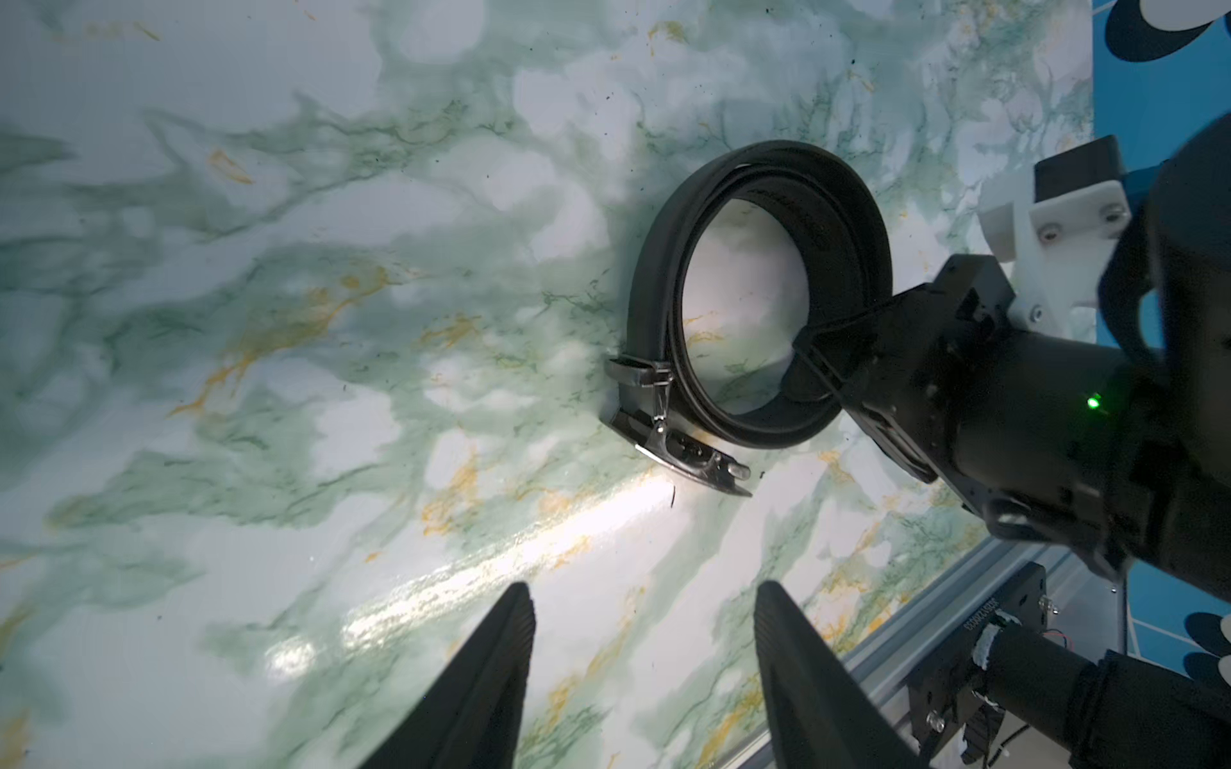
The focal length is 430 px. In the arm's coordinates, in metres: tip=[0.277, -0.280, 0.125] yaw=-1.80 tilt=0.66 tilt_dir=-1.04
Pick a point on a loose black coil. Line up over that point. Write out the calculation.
Loose black coil: at (665, 280)
Spot straight below the gripper: (517, 478)
Offset right in the image ~ 0.053 m
Offset up in the image ~ 0.079 m
Image right, in the arm's axes = (cos(yaw), sin(yaw)) = (cos(-1.80), sin(-1.80)) = (-0.227, -0.974)
Image up, in the arm's axes = (-sin(yaw), cos(yaw)) = (0.974, -0.227)
Move = offset right * image right + offset up * image up = 0.053 * (-0.227, -0.974) + 0.079 * (0.974, -0.227) = (0.065, -0.070) m
New position = tip + move = (0.277, -0.280) + (0.065, -0.070) = (0.342, -0.350) m
Length of the move = sqrt(0.065**2 + (-0.070)**2) = 0.096 m
Lined up already (within 0.02 m)? 0.096 >= 0.02, so no
